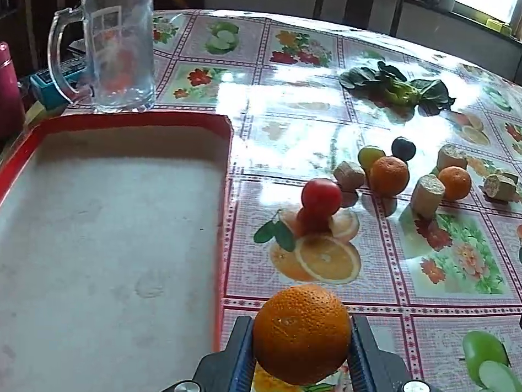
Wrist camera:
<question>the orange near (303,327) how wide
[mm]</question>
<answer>Around 34mm across.</answer>
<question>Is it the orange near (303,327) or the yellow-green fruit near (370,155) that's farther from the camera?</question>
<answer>The yellow-green fruit is farther.</answer>
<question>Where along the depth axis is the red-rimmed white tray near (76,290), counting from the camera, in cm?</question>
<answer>The depth is 18.5cm.</answer>
